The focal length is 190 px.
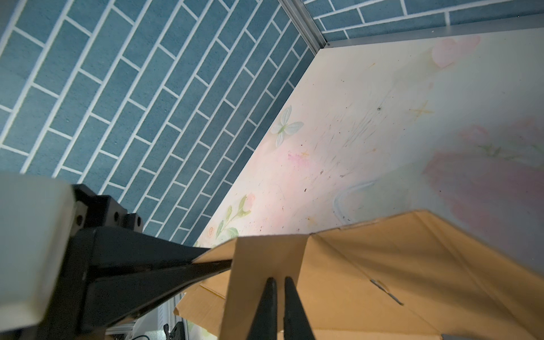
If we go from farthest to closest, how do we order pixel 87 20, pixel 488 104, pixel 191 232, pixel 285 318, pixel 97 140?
pixel 191 232, pixel 97 140, pixel 87 20, pixel 488 104, pixel 285 318

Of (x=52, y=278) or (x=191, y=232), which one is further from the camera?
(x=191, y=232)

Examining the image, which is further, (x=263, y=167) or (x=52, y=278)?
(x=263, y=167)

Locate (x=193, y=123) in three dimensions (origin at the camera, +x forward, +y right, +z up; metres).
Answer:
(0.494, -0.215, 0.132)

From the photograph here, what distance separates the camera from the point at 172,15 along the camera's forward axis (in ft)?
1.29

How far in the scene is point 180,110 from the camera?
0.47 m

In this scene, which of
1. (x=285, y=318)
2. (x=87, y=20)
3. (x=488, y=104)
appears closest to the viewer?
(x=285, y=318)

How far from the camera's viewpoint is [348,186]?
30.4 centimetres

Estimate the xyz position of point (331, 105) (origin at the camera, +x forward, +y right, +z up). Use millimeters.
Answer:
(403, 115, 142)

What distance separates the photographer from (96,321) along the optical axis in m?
0.08

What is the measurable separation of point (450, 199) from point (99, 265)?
303 millimetres

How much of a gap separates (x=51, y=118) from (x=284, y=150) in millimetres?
463

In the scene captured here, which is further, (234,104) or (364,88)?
(234,104)

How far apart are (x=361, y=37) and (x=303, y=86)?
160 mm

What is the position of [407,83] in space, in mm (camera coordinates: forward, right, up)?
(302, 207, 140)

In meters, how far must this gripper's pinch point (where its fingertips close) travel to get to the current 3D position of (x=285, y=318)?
0.02

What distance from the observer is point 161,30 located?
395 mm

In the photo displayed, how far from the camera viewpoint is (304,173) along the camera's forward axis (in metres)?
0.38

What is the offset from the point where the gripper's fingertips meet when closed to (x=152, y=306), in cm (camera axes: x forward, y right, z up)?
(1.3, -6.9, -1.7)

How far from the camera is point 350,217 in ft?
0.93

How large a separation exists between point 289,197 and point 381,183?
16.7 cm

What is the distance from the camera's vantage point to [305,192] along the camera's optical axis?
0.36 metres

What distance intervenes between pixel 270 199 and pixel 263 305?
1.134ft

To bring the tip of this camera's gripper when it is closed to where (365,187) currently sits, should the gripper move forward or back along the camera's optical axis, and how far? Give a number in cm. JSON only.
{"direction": "forward", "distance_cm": 19.0}

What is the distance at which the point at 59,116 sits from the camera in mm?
374

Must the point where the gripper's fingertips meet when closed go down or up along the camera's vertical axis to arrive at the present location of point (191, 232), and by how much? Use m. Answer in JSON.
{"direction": "down", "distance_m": 0.116}

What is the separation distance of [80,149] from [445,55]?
2.250 ft
